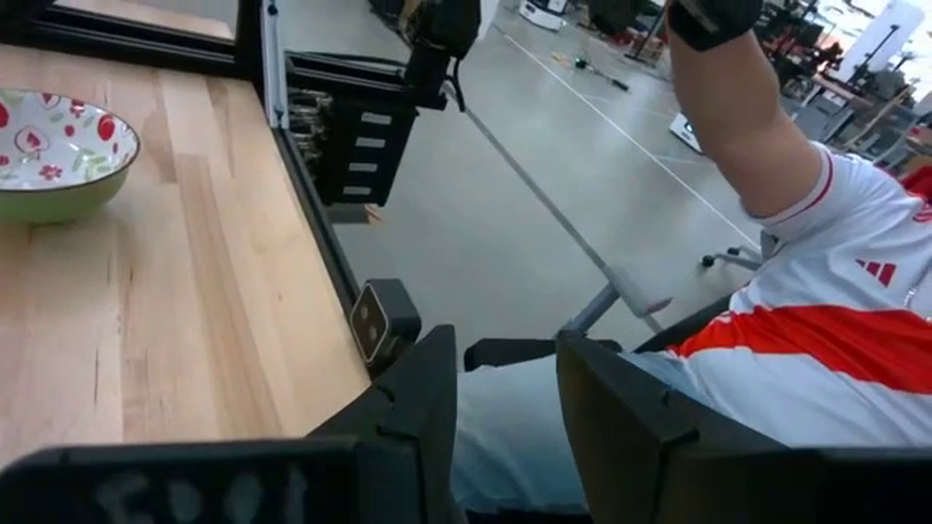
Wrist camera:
the patterned bowl at pixel (69, 146) left/right of gripper ... left
the patterned bowl at pixel (69, 146) approach depth from the jaw tips (cm) ... 25.8
wrist frame vert delta from the gripper axis to the patterned bowl at pixel (69, 146) (cm) ... up by 2.2
